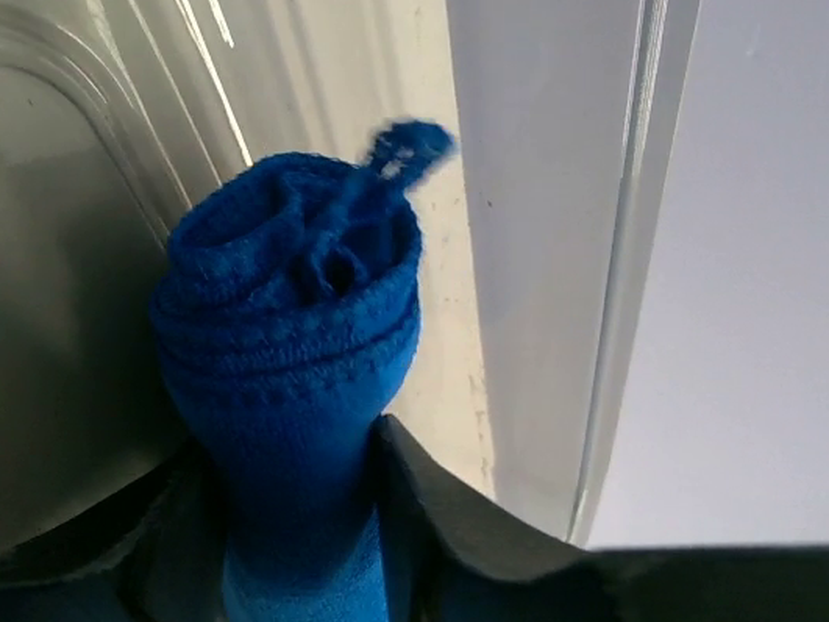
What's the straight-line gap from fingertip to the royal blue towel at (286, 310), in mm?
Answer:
59 millimeters.
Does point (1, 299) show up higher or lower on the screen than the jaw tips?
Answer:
Higher.
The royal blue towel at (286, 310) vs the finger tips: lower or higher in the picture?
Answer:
Higher.
